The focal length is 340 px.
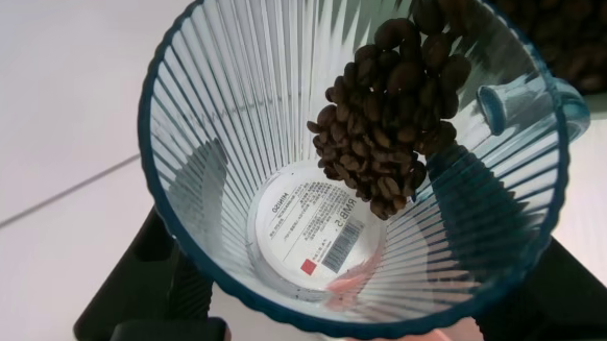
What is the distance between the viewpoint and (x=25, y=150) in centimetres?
23.9

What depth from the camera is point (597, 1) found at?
0.118 m

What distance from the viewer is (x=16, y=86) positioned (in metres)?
0.226

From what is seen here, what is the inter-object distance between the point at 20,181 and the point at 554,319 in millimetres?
316

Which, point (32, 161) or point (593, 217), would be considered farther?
point (32, 161)

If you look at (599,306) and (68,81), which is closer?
(599,306)

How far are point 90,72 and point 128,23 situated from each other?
45 millimetres

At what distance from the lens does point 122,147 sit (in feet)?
0.871

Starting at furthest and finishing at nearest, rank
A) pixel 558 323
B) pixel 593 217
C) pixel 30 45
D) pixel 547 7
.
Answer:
pixel 30 45, pixel 593 217, pixel 547 7, pixel 558 323

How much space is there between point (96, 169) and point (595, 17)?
310 millimetres

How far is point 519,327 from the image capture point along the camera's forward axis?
72 mm

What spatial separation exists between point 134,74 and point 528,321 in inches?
10.49

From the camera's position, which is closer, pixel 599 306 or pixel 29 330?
pixel 599 306

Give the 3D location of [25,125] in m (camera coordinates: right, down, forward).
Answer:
(-0.197, -0.032, 0.233)

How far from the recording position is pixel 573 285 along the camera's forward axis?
7.1 cm

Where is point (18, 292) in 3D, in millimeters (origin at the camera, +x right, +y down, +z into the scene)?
(-203, 87, 236)

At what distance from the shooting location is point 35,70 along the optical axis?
227 millimetres

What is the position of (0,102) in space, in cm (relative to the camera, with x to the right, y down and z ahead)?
(-20.8, -4.7, 22.6)

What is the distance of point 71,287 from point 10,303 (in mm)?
37

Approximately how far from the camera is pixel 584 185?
168mm

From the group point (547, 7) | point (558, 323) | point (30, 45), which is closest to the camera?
point (558, 323)

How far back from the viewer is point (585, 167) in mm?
163

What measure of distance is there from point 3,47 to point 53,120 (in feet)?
0.179
